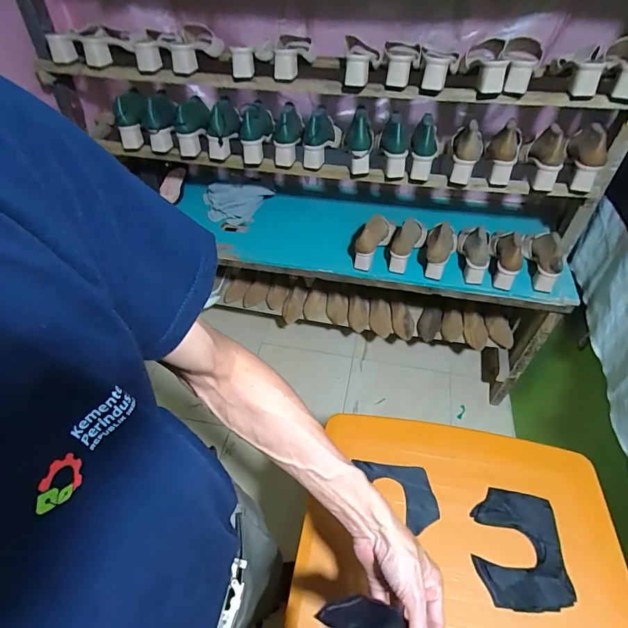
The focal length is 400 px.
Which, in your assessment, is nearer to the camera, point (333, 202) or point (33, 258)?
point (33, 258)

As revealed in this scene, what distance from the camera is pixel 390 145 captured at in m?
1.076

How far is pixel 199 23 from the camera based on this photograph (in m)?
1.043

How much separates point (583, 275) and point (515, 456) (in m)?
0.754

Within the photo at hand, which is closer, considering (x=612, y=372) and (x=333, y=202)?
(x=612, y=372)

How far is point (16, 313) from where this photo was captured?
0.186m

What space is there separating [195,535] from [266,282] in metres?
1.471

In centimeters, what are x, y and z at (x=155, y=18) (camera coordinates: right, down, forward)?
(-47.0, -87.5, 119.8)

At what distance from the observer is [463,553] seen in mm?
617

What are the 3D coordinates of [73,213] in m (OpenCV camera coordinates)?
(-0.129, -0.054, 0.217)

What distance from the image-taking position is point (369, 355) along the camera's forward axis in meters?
1.782

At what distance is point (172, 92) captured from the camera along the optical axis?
1149 mm

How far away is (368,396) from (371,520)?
1.256 metres

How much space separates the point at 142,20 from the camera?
1230 mm

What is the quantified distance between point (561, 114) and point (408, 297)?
78.1 cm

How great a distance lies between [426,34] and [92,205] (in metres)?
1.252

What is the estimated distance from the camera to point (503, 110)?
3.724 ft

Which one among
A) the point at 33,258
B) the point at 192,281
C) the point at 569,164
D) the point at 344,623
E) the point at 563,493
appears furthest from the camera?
the point at 569,164

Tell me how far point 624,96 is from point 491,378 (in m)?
1.037

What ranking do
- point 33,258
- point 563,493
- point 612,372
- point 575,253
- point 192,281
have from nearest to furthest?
point 33,258, point 192,281, point 563,493, point 612,372, point 575,253

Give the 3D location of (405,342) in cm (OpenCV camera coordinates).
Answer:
(40.7, 12.8, 180.2)

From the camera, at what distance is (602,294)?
107.5 cm

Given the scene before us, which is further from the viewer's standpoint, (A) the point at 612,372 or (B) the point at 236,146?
(B) the point at 236,146
